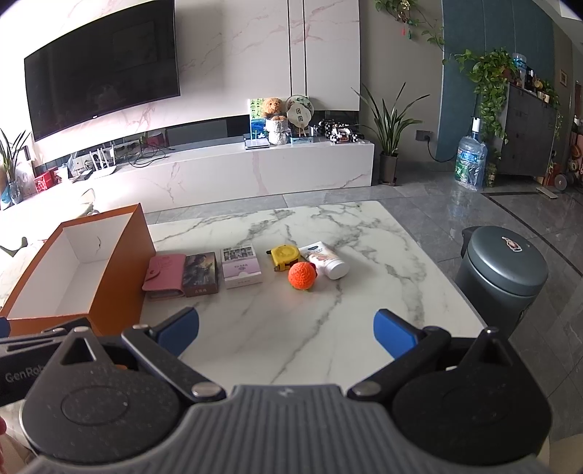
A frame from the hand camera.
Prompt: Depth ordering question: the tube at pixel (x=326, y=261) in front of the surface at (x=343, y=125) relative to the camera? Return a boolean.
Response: True

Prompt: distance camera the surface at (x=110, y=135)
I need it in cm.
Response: About 150.1 cm.

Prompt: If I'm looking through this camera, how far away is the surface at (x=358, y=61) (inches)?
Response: It's roughly 60.7 in from the lens.

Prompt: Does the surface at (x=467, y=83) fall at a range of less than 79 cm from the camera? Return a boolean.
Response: False

